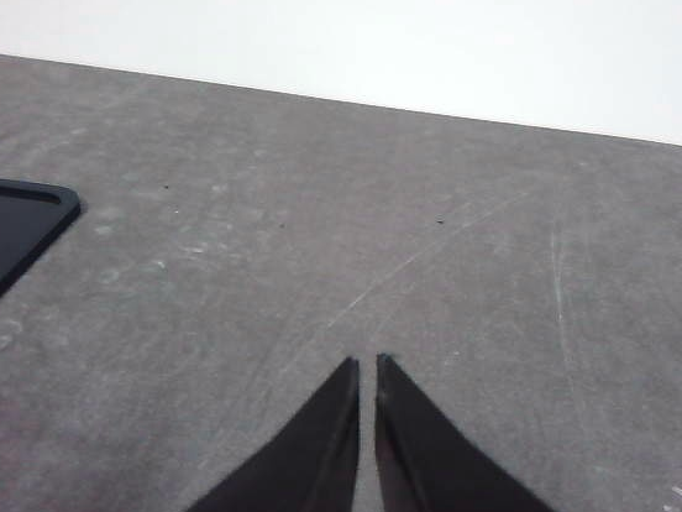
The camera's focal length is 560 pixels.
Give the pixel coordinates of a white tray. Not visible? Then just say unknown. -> unknown
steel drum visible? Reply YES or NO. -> NO
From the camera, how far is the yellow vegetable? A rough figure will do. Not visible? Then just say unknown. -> unknown
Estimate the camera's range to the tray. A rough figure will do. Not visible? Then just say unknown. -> 371 mm
